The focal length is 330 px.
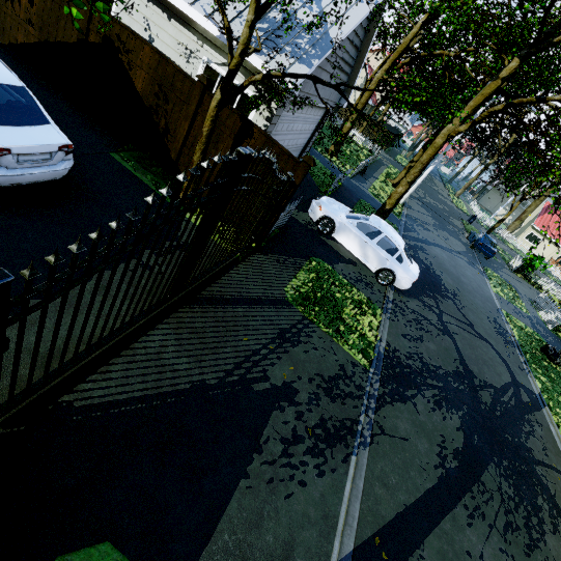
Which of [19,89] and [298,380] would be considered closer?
[298,380]

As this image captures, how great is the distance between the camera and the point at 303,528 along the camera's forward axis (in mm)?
4403

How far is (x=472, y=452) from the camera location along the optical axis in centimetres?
758

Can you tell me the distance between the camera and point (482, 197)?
64420 mm

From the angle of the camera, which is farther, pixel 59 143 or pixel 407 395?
pixel 407 395

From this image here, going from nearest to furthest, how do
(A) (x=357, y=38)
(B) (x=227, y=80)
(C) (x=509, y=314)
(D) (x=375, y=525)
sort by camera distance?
(D) (x=375, y=525) → (B) (x=227, y=80) → (A) (x=357, y=38) → (C) (x=509, y=314)

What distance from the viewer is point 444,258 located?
19.5 metres

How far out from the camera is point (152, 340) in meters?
5.13

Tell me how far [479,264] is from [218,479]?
83.1 ft

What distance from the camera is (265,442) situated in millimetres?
4950

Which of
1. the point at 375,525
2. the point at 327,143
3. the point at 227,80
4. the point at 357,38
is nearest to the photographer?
the point at 375,525

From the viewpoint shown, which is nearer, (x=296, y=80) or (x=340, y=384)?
(x=340, y=384)

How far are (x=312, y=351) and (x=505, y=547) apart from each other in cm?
499

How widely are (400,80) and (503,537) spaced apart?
8856 mm

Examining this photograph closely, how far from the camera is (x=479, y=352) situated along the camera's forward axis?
39.9ft

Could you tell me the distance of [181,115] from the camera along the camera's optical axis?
8080 millimetres

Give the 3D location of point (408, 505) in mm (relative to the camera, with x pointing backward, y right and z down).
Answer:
(-5589, 2176, 3840)

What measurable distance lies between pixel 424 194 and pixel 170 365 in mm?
36315

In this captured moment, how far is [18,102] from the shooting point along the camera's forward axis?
551 cm

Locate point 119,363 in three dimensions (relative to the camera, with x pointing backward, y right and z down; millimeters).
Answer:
(-4596, -2227, 1154)

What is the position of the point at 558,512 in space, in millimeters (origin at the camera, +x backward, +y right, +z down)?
(-7687, 6536, 5466)

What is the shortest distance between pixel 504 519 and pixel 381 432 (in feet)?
10.1

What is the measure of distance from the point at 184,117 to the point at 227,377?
6.23m
